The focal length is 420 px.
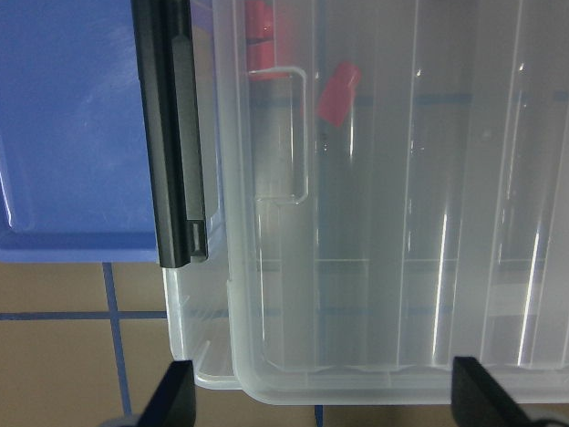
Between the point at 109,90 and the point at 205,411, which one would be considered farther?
the point at 205,411

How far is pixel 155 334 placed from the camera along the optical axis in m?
0.500

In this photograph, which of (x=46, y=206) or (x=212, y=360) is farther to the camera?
(x=46, y=206)

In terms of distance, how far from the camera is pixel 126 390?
1.719 feet

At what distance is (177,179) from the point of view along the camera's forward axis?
27.5 cm

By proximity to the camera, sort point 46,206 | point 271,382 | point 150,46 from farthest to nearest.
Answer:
1. point 46,206
2. point 271,382
3. point 150,46

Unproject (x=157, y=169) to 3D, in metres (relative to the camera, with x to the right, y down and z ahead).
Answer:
(-0.081, -0.028, 0.269)

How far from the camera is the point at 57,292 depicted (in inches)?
19.16

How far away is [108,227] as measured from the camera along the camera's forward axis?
0.459 metres

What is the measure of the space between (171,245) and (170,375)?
0.158 m

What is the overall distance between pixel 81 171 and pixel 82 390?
0.914ft

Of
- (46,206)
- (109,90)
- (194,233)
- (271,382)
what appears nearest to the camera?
(194,233)

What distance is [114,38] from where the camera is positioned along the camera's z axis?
409 millimetres

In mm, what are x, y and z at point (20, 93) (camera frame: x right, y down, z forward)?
(-264, -120, 424)

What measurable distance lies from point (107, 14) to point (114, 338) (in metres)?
0.353

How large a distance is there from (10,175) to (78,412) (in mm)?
307

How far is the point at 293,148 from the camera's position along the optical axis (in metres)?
0.435

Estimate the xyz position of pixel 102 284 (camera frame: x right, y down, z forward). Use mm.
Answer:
(-207, 81, 483)

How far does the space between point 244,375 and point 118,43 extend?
1.075 feet

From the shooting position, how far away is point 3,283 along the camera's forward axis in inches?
19.06

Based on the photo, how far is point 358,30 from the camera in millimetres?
405

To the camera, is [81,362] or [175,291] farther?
[81,362]

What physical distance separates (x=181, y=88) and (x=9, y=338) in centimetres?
42.6
